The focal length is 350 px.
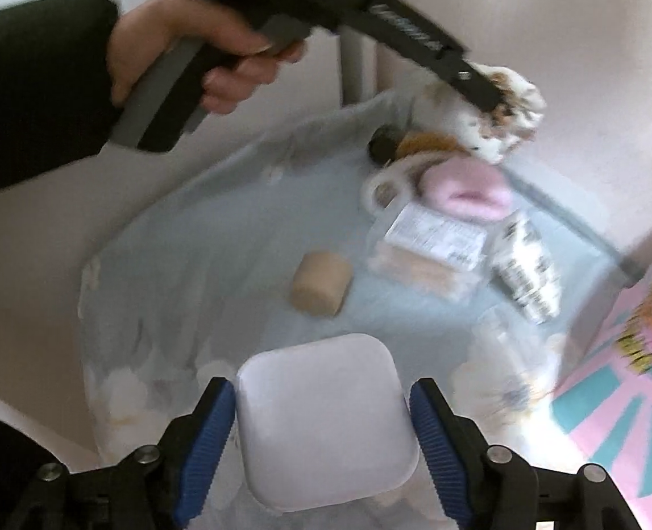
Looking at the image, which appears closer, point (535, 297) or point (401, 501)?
point (401, 501)

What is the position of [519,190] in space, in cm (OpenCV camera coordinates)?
(16.7, -6.7, 26.6)

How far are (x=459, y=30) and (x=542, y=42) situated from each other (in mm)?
85

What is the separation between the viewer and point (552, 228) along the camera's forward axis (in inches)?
9.29

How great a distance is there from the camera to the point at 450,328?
7.29 inches

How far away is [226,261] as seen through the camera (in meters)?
0.229

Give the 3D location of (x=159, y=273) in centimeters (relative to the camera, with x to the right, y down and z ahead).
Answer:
(-11.5, 0.5, 22.4)

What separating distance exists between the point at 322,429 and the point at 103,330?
0.555 ft

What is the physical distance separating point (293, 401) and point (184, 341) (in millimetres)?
105

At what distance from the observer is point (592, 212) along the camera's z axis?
21.0cm

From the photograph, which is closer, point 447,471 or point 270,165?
point 447,471

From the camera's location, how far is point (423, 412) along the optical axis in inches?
3.93

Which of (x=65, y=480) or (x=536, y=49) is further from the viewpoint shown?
(x=536, y=49)

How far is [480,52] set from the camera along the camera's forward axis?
0.241 metres

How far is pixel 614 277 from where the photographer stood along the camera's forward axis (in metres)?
0.200

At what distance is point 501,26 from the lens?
0.689ft

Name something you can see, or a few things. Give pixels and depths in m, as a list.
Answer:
- floral cloth (161, 317): 0.198 m
- tan cylinder (320, 283): 0.191 m
- tissue pack (527, 266): 0.169 m
- white rounded-square case (323, 422): 0.104 m

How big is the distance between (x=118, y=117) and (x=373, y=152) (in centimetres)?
21.2
